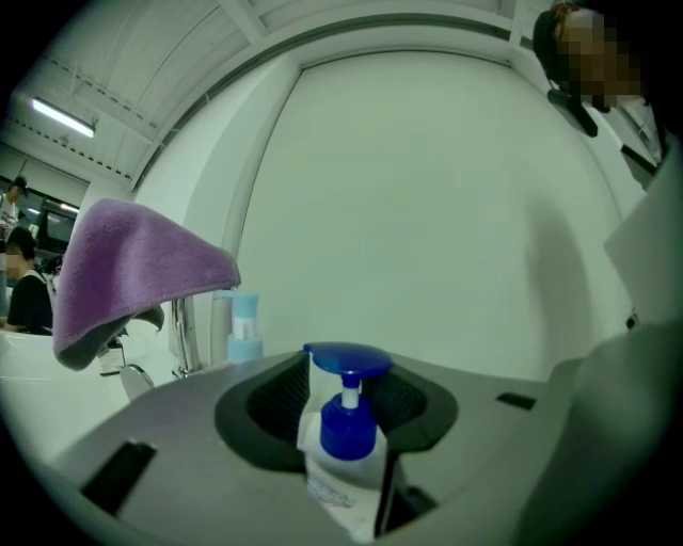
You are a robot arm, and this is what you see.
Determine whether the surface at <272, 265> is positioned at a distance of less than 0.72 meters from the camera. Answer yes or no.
Yes.
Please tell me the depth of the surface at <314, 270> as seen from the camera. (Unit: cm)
Roughly 34.0 centimeters.
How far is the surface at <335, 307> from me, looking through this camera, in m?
Roughly 0.316 meters.
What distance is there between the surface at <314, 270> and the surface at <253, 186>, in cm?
Roughly 37.8 centimeters.
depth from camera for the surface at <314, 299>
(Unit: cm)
Roughly 33.0 centimeters.
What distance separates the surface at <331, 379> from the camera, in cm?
Roughly 29.5 centimeters.
